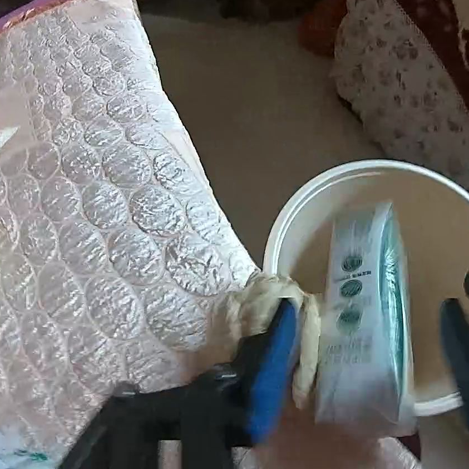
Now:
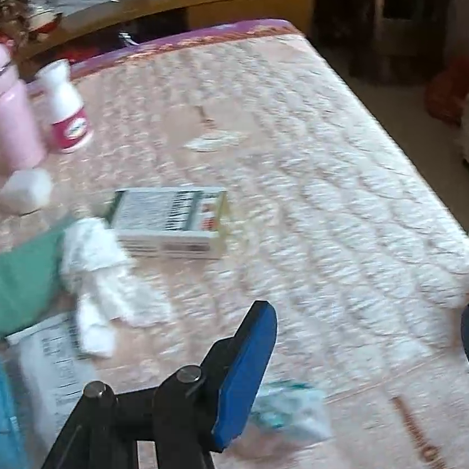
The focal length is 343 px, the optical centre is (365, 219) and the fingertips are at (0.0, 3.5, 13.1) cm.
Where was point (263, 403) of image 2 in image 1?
out of view
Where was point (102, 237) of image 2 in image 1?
out of view
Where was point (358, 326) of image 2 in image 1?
[82, 382]
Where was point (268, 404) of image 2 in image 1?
out of view
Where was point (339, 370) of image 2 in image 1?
[69, 437]
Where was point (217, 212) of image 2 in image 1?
out of view
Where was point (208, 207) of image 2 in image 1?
out of view
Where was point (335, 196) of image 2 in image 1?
[74, 197]
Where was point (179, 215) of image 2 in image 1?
out of view
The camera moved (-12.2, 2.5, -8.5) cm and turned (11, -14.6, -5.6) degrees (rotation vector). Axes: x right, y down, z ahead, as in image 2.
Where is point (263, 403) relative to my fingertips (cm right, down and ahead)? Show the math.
In image 1: out of view, so can't triangulate
Depth by eye ≈ 15.4 cm
Right of the camera ≈ -5.3 cm
Down from the camera ≈ 9.5 cm
Offset = (right, down, depth) - fingertips = (-5.3, 9.5, 15.4) - (0.0, 3.5, 13.1) = (-5.3, 6.0, 2.3) cm
Would closing now pinch that exact spot? no
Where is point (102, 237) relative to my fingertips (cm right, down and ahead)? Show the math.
In image 1: out of view, so can't triangulate
Depth by eye ≈ 18.4 cm
Right of the camera ≈ -18.2 cm
Down from the camera ≈ 1.2 cm
Offset = (right, down, depth) - fingertips = (-18.2, 1.2, 18.4) - (0.0, 3.5, 13.1) = (-18.2, -2.3, 5.3) cm
Would closing now pinch that exact spot? no
